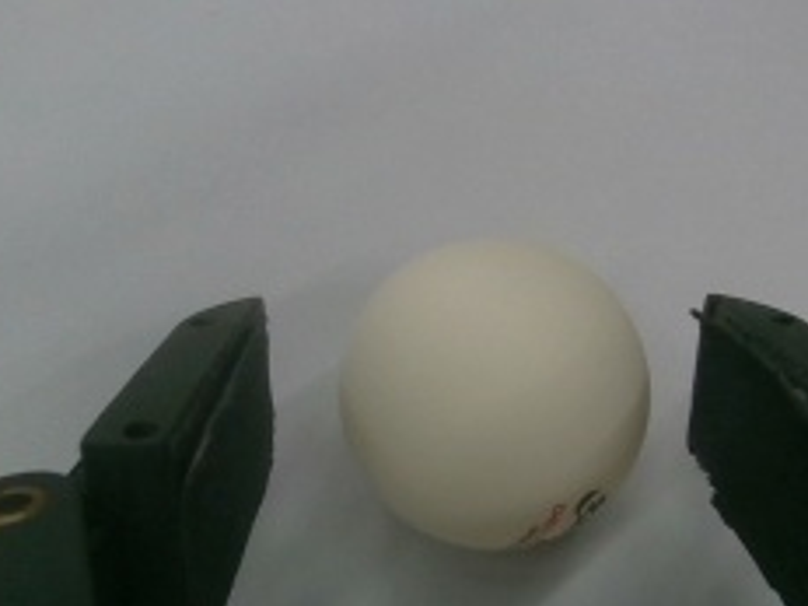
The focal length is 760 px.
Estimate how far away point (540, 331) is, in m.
0.086
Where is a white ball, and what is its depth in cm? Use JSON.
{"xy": [494, 397], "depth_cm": 8.5}
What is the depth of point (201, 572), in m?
0.070
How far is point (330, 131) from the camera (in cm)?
14.9
